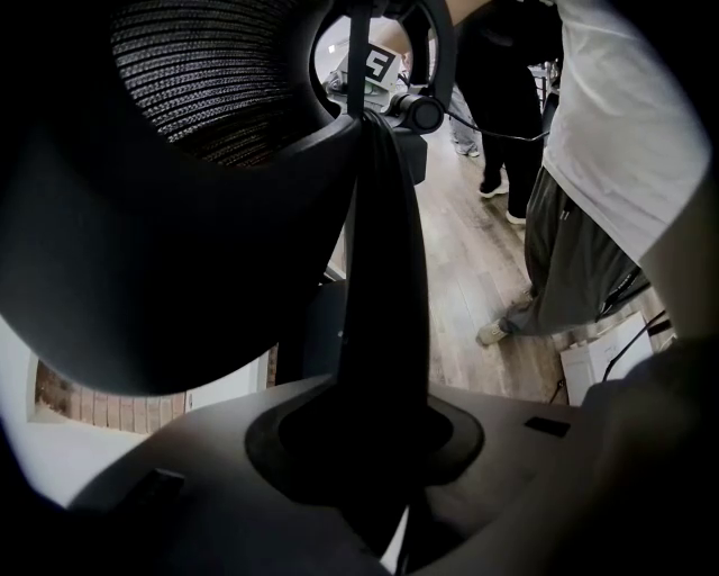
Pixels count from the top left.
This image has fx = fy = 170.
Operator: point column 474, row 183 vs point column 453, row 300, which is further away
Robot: point column 474, row 183
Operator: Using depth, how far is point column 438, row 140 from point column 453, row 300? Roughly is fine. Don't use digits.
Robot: ninety-three inches
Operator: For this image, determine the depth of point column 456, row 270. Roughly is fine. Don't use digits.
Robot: forty-two inches
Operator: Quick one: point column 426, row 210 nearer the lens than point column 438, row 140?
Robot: yes
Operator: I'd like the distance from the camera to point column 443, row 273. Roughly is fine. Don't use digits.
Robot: forty-three inches
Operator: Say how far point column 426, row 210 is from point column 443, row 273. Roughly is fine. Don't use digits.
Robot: twenty-six inches
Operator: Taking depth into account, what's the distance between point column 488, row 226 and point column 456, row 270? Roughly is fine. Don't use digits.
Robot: eighteen inches
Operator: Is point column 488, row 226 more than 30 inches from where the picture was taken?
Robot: yes
